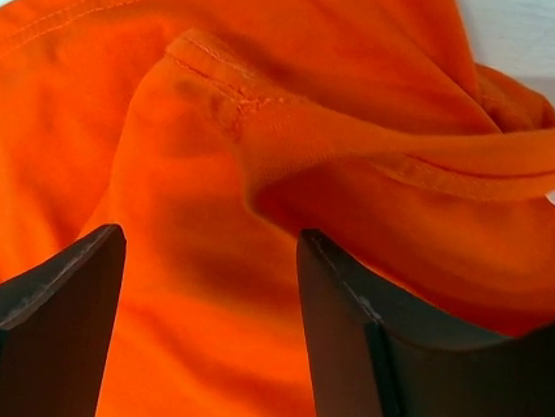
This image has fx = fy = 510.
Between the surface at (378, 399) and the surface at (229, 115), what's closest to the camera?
the surface at (378, 399)
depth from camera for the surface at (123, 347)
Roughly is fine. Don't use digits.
twenty-two centimetres
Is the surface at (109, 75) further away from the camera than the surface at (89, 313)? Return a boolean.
true
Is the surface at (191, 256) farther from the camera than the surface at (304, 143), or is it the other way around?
the surface at (191, 256)
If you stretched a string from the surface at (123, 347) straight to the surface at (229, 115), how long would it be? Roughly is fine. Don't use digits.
thirteen centimetres
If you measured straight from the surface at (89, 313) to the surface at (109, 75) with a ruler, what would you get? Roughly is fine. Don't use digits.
ten centimetres
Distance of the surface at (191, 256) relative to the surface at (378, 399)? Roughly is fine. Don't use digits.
twelve centimetres
